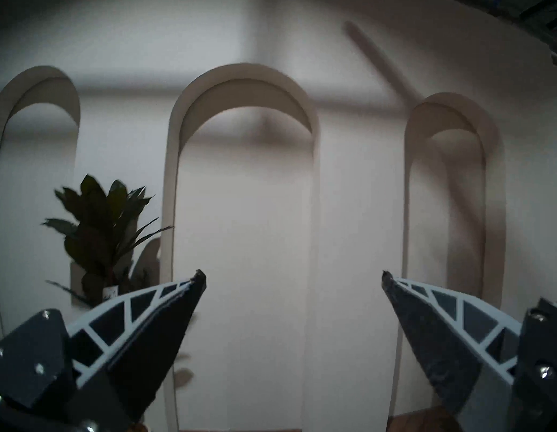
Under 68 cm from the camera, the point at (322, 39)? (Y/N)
N
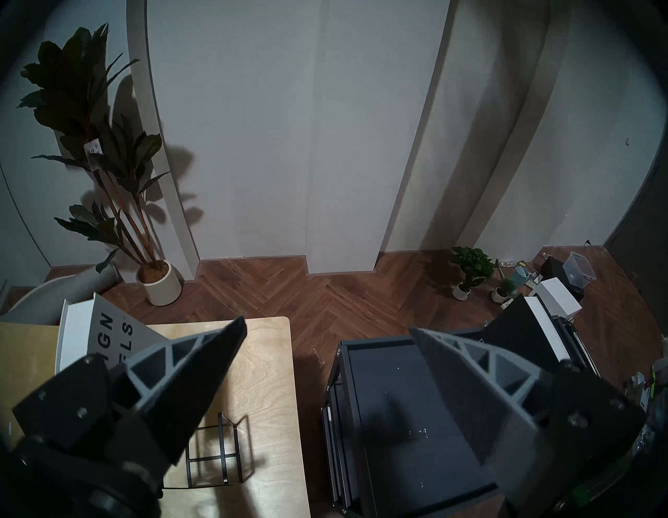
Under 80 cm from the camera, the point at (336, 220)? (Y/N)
N
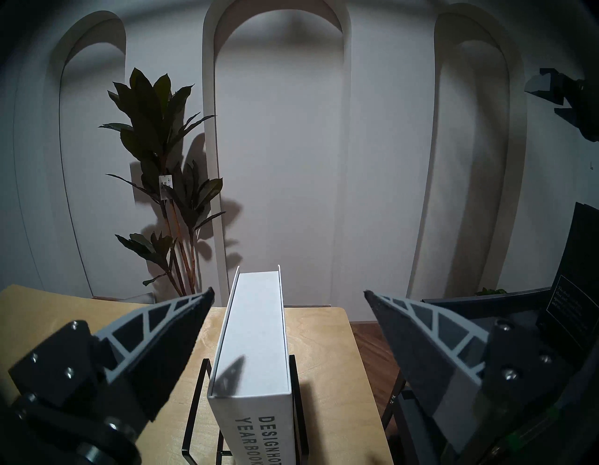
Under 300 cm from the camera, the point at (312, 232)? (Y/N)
Y
